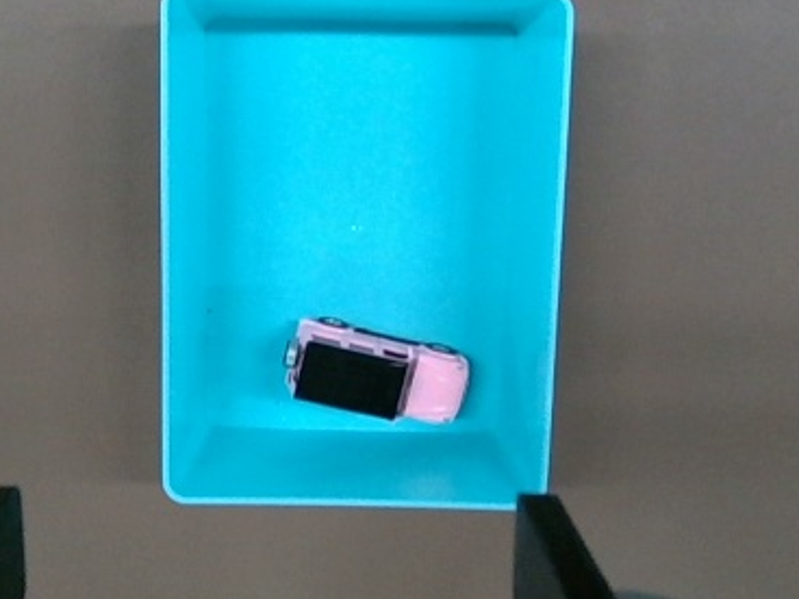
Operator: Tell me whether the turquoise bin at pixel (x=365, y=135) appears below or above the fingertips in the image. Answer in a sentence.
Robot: The turquoise bin at pixel (x=365, y=135) appears above the fingertips in the image.
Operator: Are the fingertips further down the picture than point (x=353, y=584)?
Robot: No.
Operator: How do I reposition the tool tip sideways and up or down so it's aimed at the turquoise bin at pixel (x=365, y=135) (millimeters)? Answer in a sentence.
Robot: Jog 39 mm to the right and 59 mm up.
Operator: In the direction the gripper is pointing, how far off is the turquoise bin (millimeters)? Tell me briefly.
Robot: Approx. 435 mm.
